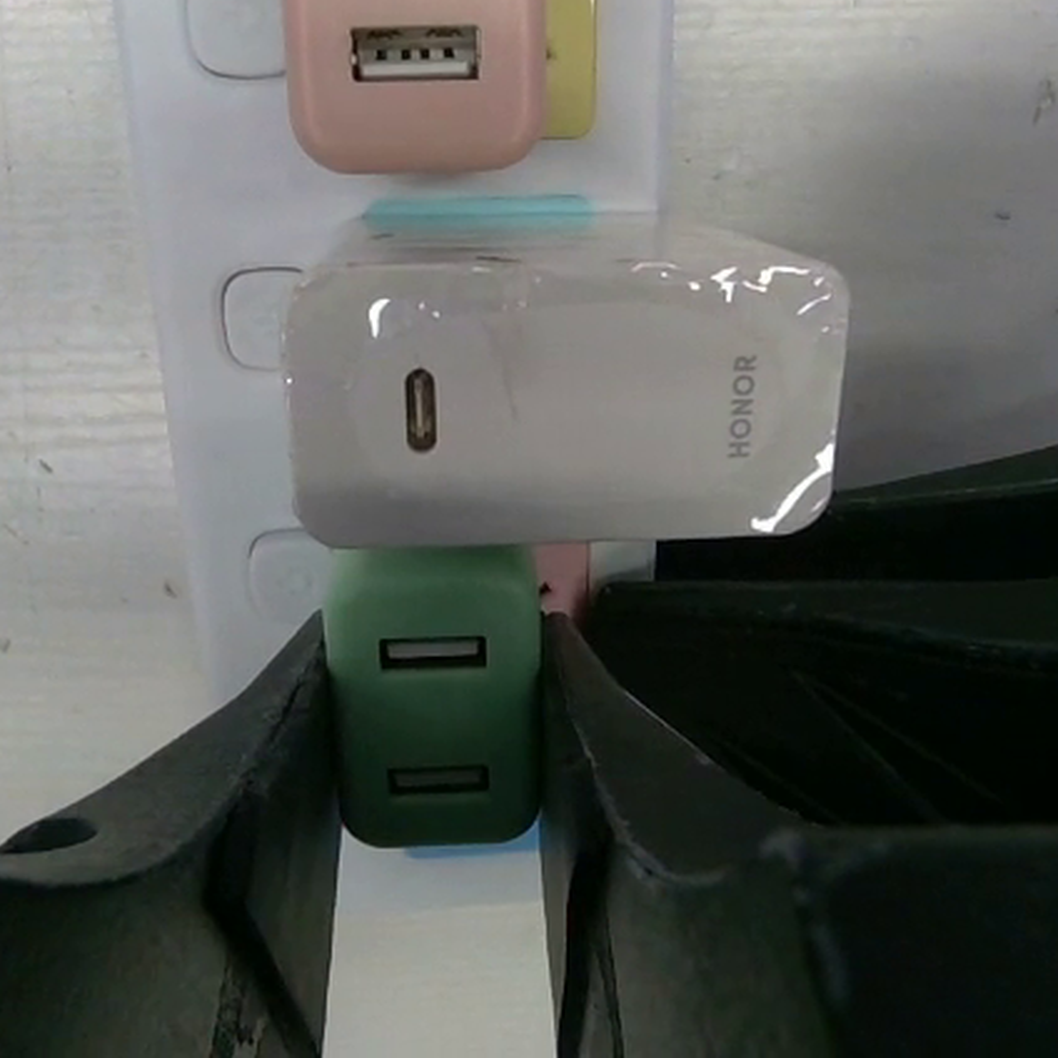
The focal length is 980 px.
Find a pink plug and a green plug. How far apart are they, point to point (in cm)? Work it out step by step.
Pink plug: pixel (412, 11), depth ~ 10.4 cm
Green plug: pixel (435, 722), depth ~ 11.9 cm
Gap across the image ~ 8.0 cm
Depth gap = 11.9 - 10.4 = 1.5 cm
Straight-line distance = sqrt(gap across the image**2 + depth gap**2) = sqrt(8.0**2 + 1.5**2) = 8.1 cm
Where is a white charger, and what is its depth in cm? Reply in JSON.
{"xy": [575, 410], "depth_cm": 10.4}
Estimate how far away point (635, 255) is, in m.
0.105
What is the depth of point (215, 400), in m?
0.145
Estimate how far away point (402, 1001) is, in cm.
23.0
